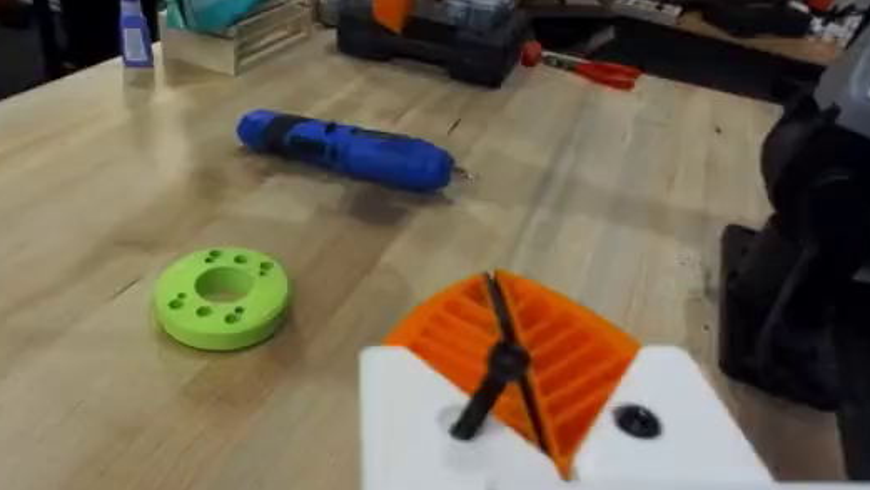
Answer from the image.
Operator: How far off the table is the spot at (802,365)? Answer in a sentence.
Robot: It's 0.018 m up.
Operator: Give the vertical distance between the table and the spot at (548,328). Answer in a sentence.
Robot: Its height is 0.214 m.
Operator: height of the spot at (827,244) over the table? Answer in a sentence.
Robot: It's 0.095 m up.
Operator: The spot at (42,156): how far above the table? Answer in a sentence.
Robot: It's 0.000 m up.
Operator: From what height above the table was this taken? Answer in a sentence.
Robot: The camera is at 0.287 m.
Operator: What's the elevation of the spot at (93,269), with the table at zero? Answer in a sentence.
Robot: Its height is 0.000 m.
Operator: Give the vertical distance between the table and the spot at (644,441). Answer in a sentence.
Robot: Its height is 0.219 m.
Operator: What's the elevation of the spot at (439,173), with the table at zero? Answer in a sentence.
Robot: It's 0.029 m up.
